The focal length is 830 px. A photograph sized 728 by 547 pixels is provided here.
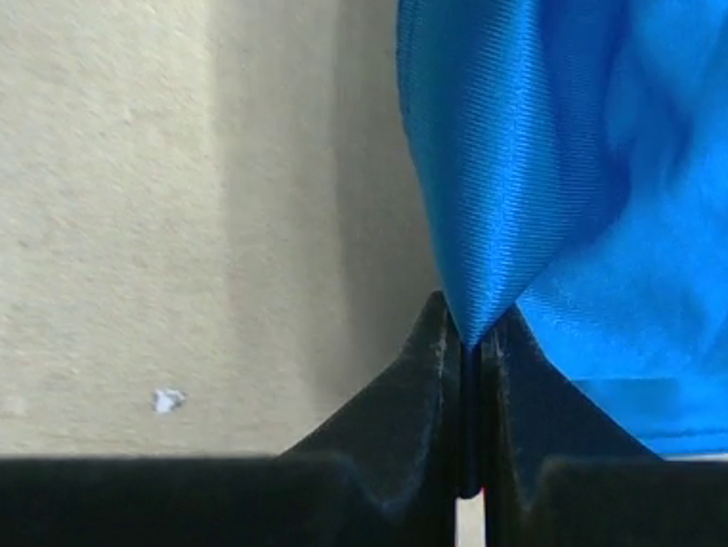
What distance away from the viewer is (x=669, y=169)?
0.573 ft

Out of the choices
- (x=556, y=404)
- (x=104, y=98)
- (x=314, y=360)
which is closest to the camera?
(x=556, y=404)

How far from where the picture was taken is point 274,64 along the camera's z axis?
0.540 feet

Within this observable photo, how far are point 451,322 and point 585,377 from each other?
2.83 inches

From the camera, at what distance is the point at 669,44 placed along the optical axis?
0.168m

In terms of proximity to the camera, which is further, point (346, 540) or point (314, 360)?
point (314, 360)

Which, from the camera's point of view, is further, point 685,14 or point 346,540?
point 685,14

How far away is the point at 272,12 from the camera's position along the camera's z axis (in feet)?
0.533

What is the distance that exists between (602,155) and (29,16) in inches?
4.43

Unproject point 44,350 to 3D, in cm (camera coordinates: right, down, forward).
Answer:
(-6.0, 1.4, 16.8)

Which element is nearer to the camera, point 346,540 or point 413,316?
point 346,540

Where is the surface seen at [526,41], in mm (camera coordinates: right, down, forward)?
(24, -35, 121)

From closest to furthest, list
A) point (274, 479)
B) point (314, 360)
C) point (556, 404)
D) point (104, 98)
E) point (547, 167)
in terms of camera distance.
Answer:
point (274, 479)
point (556, 404)
point (547, 167)
point (104, 98)
point (314, 360)

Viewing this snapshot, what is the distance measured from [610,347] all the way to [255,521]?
160 mm

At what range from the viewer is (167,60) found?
16.1cm

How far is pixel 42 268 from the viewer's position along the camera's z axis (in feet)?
0.541

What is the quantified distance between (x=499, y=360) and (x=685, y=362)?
10.1cm

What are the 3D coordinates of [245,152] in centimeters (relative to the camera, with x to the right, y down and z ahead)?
(-2.3, -2.4, 16.8)

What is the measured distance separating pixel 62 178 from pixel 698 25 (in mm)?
133

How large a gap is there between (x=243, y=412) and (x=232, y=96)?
65 millimetres

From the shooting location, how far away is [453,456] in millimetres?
78

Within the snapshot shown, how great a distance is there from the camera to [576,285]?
6.88 inches

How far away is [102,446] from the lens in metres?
0.175
